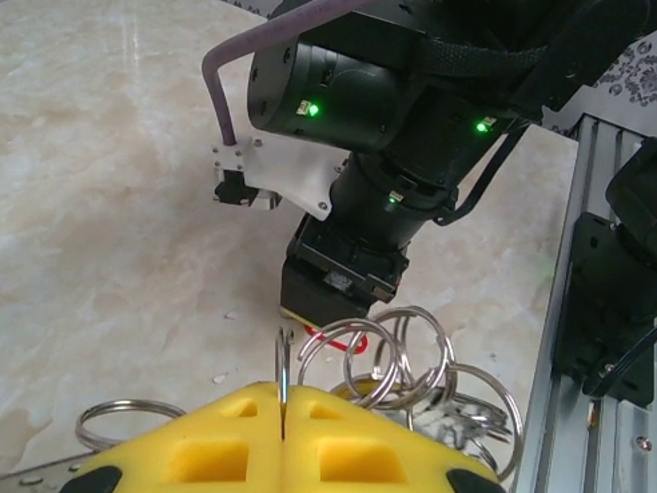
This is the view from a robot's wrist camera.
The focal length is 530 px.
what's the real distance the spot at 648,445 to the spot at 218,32 around 24.2 inches
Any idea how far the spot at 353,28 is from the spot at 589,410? around 13.2 inches
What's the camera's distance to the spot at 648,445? around 15.2 inches
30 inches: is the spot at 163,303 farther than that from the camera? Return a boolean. false
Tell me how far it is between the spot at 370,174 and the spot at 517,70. around 3.4 inches
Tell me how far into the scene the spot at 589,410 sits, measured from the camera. around 15.8 inches
